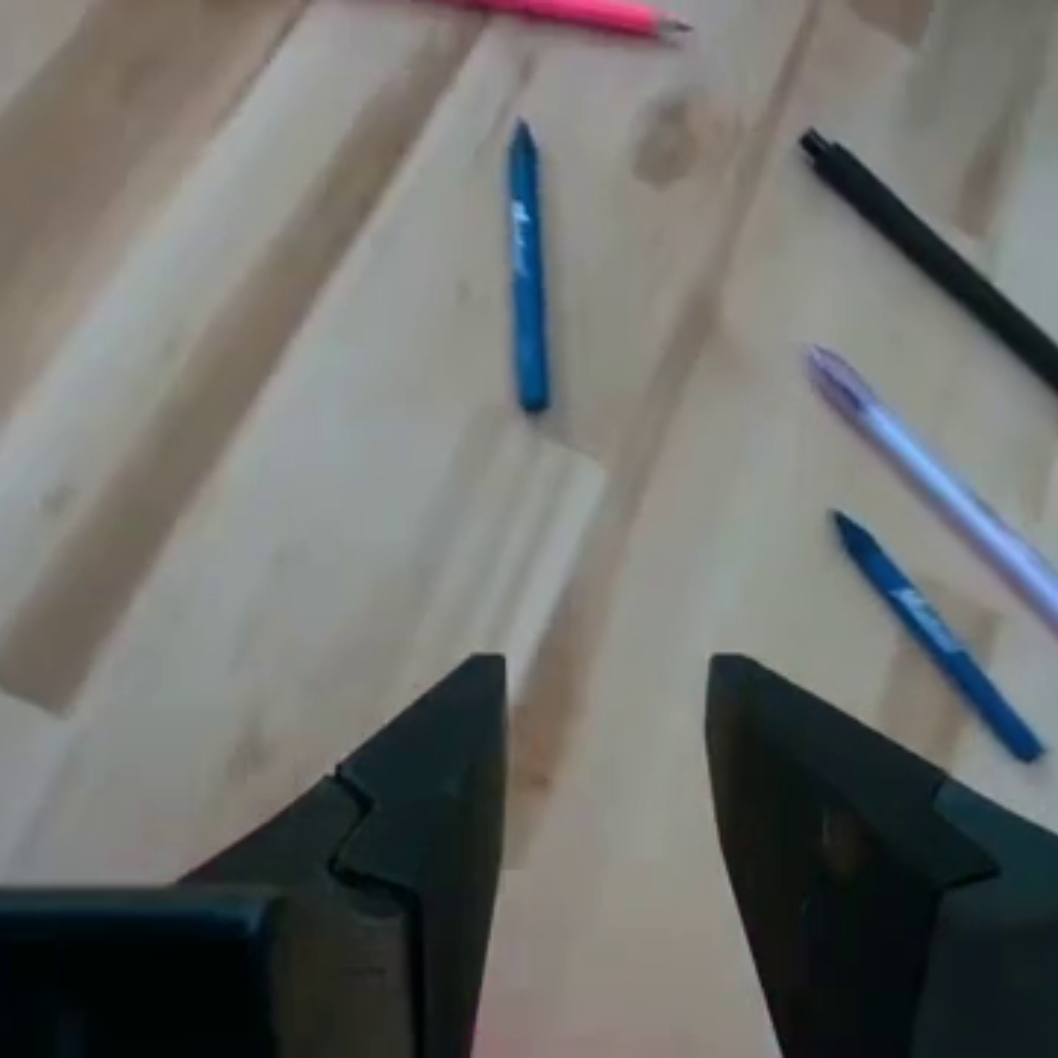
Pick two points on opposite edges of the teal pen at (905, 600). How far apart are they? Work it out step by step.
Actual span ≈ 8.9 cm
Edge pixels: (833, 512), (1036, 760)
Apparent span = √((1036 - 833)² + (760 - 512)²) = 320 px
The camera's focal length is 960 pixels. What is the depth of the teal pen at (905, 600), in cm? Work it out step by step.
Depth = focal length × actual span / apparent span = 960 × 8.9 / 320 = 26.7 cm
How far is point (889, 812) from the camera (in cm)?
6.9
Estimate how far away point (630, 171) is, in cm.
28.5
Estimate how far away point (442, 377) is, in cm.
24.6
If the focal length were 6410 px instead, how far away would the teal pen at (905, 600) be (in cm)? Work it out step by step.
Depth = focal length × actual span / apparent span = 6410 × 8.9 / 320 = 178.3 cm
